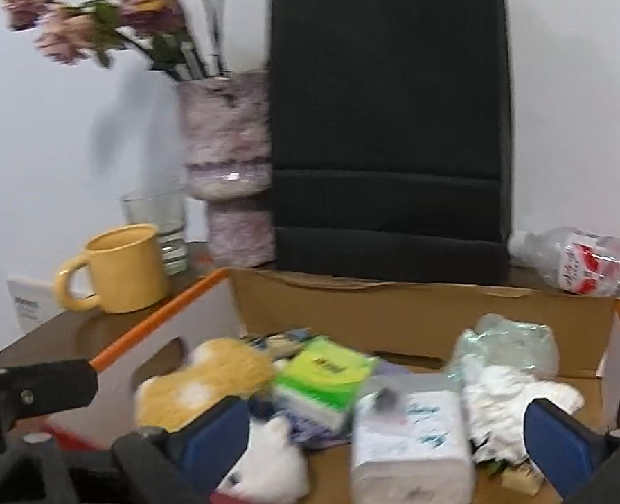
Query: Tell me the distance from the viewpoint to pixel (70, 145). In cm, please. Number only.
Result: 93.3
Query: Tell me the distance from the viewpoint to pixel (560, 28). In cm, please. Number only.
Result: 47.7
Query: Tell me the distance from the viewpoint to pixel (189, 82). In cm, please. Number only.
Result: 57.8
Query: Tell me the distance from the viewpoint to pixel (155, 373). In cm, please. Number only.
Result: 37.0
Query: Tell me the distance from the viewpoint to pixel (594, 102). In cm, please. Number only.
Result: 48.6
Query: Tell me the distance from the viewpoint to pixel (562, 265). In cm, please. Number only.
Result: 47.8
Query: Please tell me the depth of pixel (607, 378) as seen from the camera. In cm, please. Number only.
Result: 31.5
